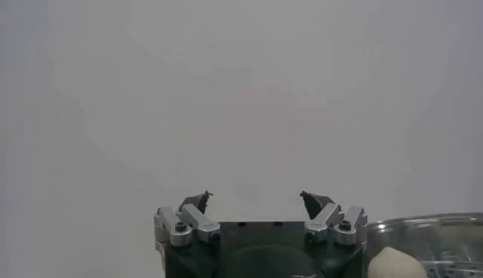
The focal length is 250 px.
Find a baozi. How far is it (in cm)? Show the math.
Position in the image: (394, 264)
Endpoints: (370, 262), (419, 262)
Apparent size = 419 - 370 = 49 px
Actual size ≈ 6.8 cm
Distance from the camera = focal length × actual size / apparent size = 250 × 6.8 / 49 = 34.7 cm
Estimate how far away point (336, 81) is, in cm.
58.2
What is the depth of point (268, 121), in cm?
56.3
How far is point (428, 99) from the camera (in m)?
0.61
